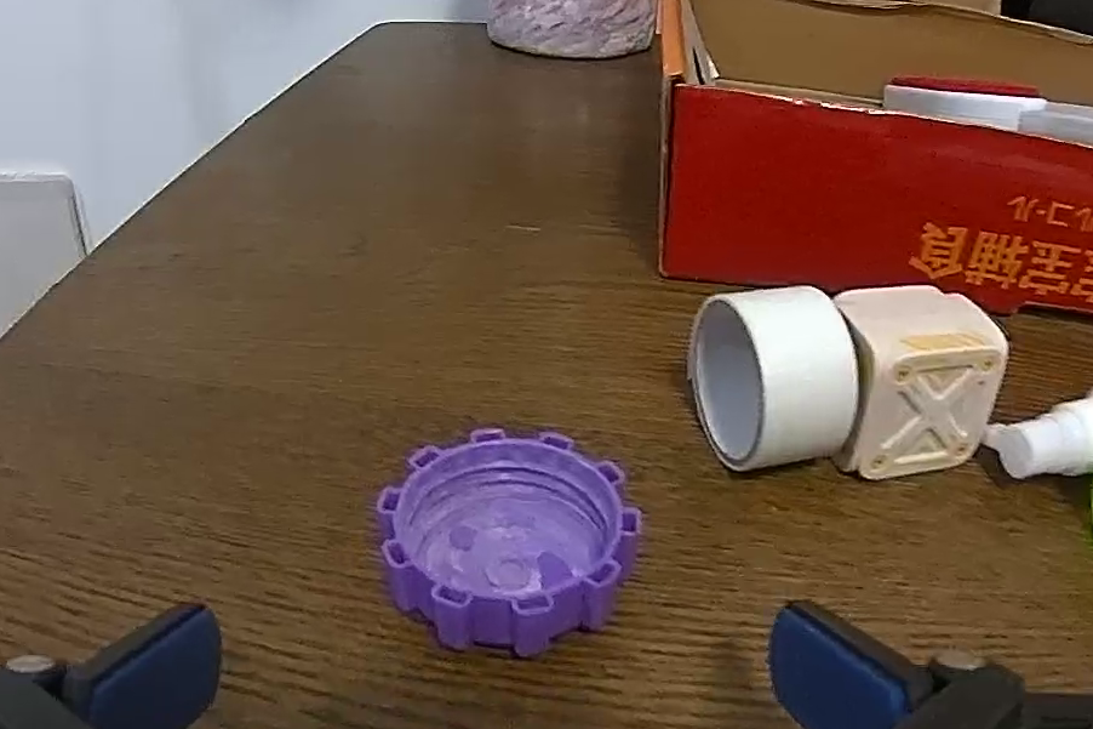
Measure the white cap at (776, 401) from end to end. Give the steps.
True size ≈ 4.2 cm
Edges: (764, 290), (783, 463)
Size in the image = √((783 - 764)² + (463 - 290)²) = 174 px
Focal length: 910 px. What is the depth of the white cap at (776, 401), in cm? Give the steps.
Depth = focal length · true size / size in the image = 910 · 4.2 / 174 = 22.0 cm
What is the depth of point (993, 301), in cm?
28.8
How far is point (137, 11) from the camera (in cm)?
69.5
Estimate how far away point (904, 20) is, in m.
0.44
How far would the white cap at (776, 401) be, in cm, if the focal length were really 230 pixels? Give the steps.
Depth = focal length · true size / size in the image = 230 · 4.2 / 174 = 5.6 cm
